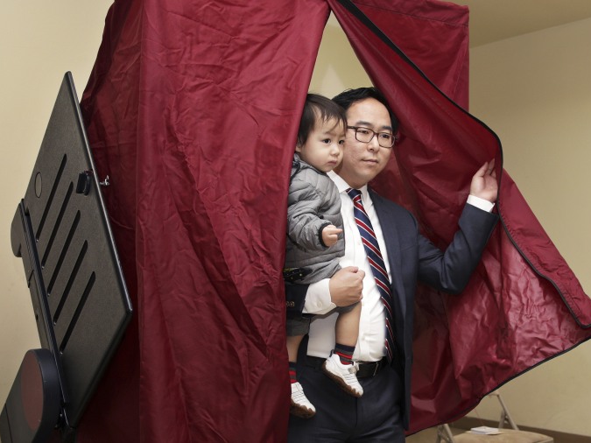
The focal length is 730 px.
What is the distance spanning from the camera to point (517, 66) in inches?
205

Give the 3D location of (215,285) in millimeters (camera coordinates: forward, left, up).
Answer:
(1628, 178, -144)

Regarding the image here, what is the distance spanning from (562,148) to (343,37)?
169 centimetres

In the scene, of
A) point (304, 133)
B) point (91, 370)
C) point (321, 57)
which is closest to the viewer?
point (91, 370)

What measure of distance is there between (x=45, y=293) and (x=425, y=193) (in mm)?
1103

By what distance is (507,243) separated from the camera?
6.75 feet

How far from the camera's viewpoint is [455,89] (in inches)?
86.0

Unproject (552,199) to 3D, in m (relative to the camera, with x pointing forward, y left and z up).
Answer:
(4.97, -1.76, 0.15)

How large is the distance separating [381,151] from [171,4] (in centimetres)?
70

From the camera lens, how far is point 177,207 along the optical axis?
5.37 feet

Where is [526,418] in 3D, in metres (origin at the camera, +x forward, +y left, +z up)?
(4.98, -1.59, -1.36)

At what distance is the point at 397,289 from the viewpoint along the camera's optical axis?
1.93 metres

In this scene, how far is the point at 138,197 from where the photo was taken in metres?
1.60

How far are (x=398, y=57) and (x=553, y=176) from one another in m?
3.39

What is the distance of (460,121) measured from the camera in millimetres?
2004

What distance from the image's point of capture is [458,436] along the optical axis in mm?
3765

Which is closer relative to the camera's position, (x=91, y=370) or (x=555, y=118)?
(x=91, y=370)

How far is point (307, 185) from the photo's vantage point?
1802mm

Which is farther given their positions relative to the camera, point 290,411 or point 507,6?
point 507,6

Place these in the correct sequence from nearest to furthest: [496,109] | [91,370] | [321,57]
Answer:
1. [91,370]
2. [321,57]
3. [496,109]

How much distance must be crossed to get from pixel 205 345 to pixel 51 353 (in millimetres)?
406

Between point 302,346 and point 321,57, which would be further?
point 321,57

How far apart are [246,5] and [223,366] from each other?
34.4 inches
